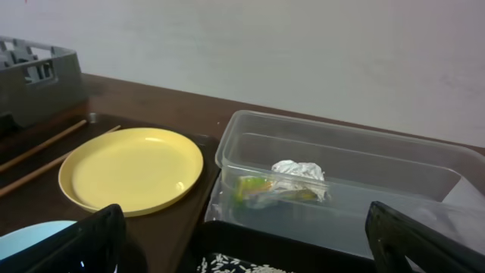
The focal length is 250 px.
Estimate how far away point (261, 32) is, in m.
0.543
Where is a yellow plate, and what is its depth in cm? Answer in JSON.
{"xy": [133, 169], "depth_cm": 35.9}
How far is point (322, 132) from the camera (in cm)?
33.7
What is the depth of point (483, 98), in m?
0.517
